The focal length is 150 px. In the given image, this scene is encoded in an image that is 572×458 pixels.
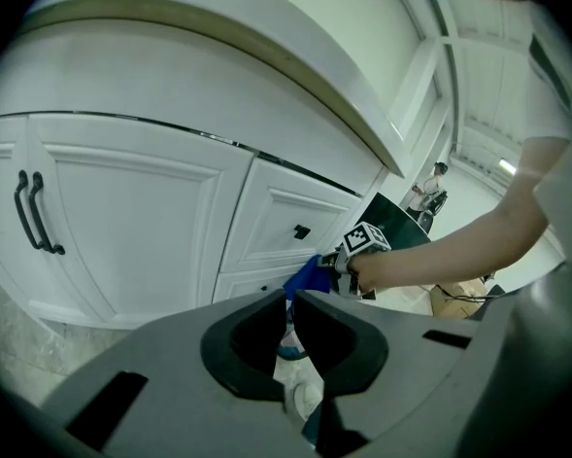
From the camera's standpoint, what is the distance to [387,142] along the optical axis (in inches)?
7.11

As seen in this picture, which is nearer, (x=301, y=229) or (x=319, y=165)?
(x=319, y=165)

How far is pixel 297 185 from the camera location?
20.7cm

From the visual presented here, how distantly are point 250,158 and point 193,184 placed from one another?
0.230 ft

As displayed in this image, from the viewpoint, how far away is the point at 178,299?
254 mm

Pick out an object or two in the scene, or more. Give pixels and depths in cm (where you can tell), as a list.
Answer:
- black knob [301,232]: 28.4 cm
- cabinet door [122,236]

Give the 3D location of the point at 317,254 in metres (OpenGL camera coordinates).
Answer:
(0.084, -0.069, -0.389)

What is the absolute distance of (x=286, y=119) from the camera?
13.7 centimetres

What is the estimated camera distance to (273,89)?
0.110 meters

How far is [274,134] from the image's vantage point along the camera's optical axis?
0.474 ft

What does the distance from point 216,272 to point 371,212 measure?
48.4cm

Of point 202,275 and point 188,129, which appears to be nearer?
point 188,129

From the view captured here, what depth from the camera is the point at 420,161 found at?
1.319m

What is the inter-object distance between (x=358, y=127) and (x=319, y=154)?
0.071 meters

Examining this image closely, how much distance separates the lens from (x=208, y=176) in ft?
0.478

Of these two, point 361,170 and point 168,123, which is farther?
point 361,170

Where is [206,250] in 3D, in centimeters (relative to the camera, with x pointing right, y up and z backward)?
(-12.4, -3.4, -21.2)

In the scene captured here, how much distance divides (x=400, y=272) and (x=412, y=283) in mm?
36
